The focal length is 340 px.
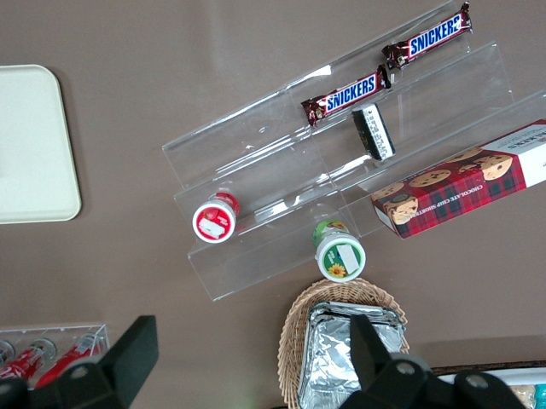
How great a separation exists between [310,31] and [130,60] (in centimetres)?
28.2

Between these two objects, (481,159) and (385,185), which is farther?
(385,185)

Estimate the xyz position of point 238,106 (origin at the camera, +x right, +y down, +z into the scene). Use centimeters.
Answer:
(-6.4, -15.5, 54.5)

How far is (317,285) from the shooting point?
60.1cm

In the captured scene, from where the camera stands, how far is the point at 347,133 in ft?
1.826

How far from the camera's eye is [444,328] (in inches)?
25.35

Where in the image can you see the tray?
[33, 145]

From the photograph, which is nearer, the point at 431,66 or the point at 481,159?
the point at 481,159

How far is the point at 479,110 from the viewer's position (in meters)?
0.546

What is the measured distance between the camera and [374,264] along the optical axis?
0.615 meters

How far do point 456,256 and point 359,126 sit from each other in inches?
12.91

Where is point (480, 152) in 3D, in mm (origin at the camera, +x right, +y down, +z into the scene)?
(247, -60, 415)

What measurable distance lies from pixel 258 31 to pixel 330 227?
1.078 feet

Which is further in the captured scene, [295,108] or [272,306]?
[272,306]

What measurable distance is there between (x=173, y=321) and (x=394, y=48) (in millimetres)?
589

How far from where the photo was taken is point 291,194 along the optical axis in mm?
574

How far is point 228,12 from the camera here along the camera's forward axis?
519 mm

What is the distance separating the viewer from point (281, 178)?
1.874ft
